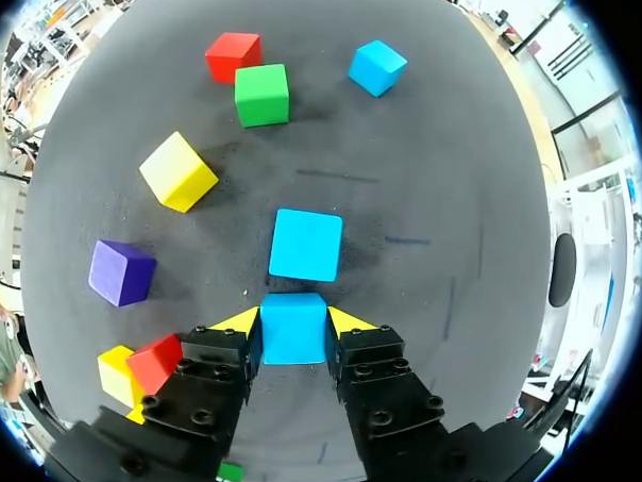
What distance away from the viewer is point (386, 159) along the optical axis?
0.457 ft

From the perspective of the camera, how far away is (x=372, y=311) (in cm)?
13.1

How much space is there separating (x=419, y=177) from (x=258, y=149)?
0.358ft

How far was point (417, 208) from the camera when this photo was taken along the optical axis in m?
0.140

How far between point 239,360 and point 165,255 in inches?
3.63

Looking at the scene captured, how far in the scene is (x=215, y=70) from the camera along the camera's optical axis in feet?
0.369

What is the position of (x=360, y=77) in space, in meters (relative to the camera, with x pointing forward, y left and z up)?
(0.134, -0.033, 0.121)

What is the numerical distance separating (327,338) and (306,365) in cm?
4.9

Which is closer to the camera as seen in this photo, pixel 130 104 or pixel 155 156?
pixel 155 156

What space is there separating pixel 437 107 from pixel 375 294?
16.3cm

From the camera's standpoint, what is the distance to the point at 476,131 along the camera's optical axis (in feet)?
0.517

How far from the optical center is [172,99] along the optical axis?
119mm

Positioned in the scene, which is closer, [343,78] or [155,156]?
[155,156]

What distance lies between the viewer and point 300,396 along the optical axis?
121 mm

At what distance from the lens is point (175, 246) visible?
0.380ft

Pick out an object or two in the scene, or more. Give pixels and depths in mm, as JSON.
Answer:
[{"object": "blue cube", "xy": [294, 329], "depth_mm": 93}]

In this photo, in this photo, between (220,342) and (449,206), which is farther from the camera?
(449,206)

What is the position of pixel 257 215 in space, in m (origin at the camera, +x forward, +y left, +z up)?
(0.125, 0.036, 0.015)
